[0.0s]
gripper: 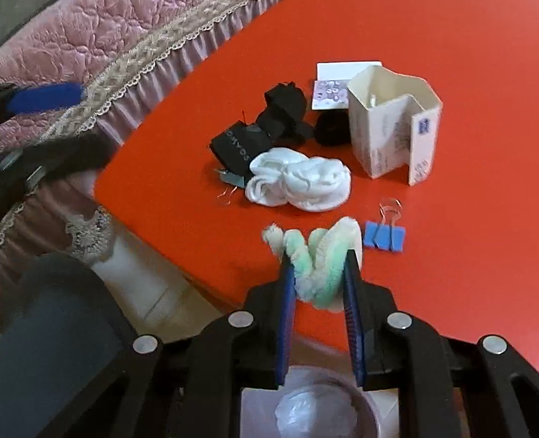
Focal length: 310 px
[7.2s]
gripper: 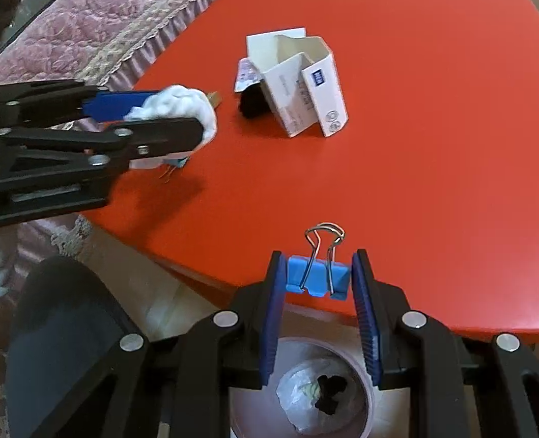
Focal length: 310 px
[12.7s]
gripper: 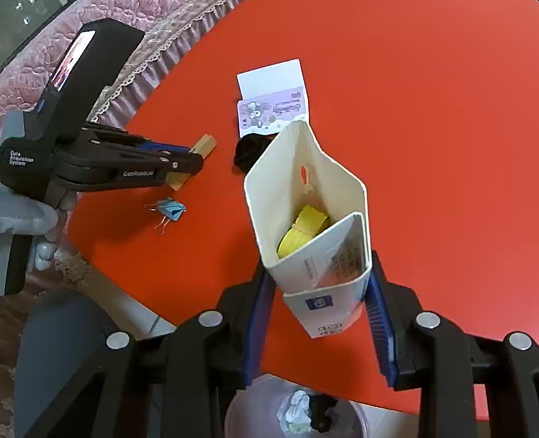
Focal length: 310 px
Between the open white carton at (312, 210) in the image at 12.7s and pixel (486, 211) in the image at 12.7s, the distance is 13.0 cm.
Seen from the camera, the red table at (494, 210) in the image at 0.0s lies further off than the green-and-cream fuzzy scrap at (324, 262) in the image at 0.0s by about 6.4 cm.
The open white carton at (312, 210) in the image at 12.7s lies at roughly 13.7 cm from the camera.
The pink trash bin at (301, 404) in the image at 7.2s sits 54.1 cm from the camera.
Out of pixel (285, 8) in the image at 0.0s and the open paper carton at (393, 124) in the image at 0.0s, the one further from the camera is pixel (285, 8) in the image at 0.0s.
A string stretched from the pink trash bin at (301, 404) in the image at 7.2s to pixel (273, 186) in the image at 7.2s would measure 50.4 cm.
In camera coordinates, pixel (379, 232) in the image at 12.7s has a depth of 19.7 cm.
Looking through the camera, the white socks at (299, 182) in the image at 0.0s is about 18.9 cm away.
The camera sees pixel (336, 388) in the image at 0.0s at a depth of 53.2 cm.
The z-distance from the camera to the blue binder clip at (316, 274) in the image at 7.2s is 12.5 cm.
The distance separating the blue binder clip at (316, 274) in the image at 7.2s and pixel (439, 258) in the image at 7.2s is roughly 8.8 cm.
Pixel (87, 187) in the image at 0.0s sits 38.5 cm from the camera.
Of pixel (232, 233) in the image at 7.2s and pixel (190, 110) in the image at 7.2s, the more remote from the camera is pixel (232, 233) in the image at 7.2s.
